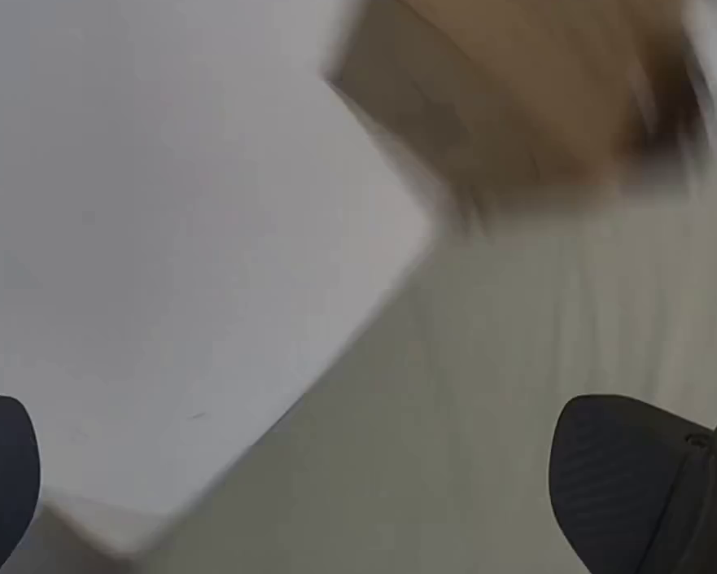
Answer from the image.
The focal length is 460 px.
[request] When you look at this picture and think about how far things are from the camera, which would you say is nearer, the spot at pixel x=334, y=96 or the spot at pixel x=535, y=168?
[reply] the spot at pixel x=535, y=168
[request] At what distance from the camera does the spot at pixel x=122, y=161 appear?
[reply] 1085 millimeters
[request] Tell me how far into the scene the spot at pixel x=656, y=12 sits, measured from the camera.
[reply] 632 millimeters
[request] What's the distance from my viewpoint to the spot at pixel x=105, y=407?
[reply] 1179 millimeters
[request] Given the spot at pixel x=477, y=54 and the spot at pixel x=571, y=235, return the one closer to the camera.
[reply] the spot at pixel x=477, y=54
